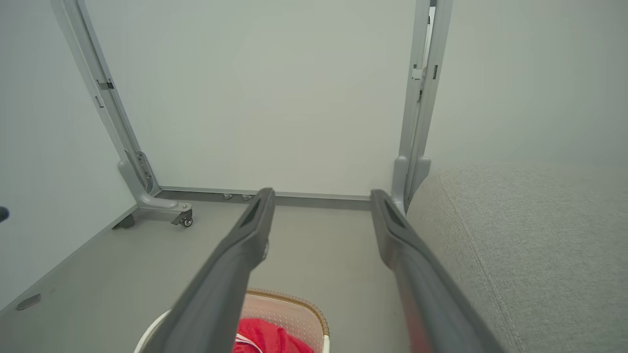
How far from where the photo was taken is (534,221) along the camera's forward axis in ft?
1.03

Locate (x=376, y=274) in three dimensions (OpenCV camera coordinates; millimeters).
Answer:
(188, 246, 732)

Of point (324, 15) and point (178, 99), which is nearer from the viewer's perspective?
point (324, 15)

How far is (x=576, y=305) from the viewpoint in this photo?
0.21 m

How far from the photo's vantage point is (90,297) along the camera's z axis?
0.69 m

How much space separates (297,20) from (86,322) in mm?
1024

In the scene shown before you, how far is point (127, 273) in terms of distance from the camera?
2.514 feet

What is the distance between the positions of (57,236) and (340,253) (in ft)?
2.86

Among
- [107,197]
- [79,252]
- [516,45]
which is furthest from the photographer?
[107,197]

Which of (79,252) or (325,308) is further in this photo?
(79,252)

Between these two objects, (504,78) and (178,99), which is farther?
(178,99)

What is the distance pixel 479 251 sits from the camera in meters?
0.31

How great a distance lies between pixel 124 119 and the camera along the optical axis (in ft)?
2.99

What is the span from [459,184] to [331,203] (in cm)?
65.7

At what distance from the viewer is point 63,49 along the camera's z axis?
0.65 meters

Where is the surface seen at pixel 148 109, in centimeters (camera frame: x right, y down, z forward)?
(-63.0, -32.1, 88.6)

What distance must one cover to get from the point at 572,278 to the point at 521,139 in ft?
2.12

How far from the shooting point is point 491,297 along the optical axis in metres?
0.26

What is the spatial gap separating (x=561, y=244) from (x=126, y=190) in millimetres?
1210

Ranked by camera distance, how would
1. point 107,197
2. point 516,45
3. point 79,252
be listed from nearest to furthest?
point 516,45 → point 79,252 → point 107,197

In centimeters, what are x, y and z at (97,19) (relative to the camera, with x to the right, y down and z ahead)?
(-71.7, -57.4, 73.4)

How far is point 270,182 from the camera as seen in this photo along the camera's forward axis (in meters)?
0.97

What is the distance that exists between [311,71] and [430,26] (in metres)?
0.34
